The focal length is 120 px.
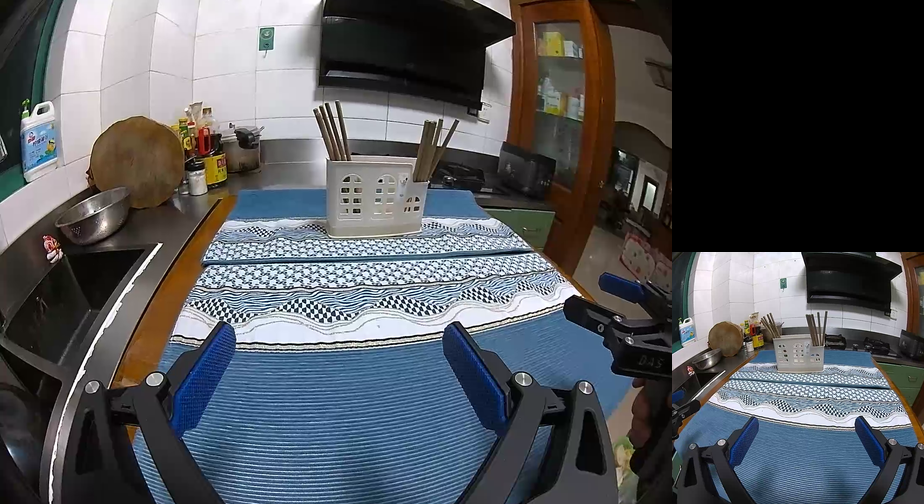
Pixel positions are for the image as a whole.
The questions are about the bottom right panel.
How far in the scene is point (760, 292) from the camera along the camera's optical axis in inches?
42.10

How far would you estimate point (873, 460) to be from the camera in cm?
5.6

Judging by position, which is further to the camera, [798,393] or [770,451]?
[798,393]

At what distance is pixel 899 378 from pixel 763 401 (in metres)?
1.01

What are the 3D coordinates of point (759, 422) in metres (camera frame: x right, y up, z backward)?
(-0.099, -0.111, -0.277)

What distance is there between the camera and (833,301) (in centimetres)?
96.8

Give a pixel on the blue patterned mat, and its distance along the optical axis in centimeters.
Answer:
(810,445), 21.4 centimeters

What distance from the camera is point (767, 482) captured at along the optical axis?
146mm

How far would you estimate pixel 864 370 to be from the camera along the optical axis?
457mm

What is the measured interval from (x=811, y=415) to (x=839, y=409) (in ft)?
0.26

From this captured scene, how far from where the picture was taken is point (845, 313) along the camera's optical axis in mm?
1040

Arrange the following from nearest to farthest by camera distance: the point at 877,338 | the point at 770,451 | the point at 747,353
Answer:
1. the point at 770,451
2. the point at 747,353
3. the point at 877,338

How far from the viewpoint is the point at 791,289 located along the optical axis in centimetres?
101.1

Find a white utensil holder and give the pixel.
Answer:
(800, 354)

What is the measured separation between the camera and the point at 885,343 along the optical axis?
2.749ft

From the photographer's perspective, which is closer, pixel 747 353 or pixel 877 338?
pixel 747 353

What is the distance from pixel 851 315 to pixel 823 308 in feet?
1.00

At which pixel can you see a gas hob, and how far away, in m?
(876, 345), 0.875 m

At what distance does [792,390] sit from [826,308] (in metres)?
1.06

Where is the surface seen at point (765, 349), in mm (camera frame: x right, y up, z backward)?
(-268, 229, -928)

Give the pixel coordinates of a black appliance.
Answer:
(912,345)
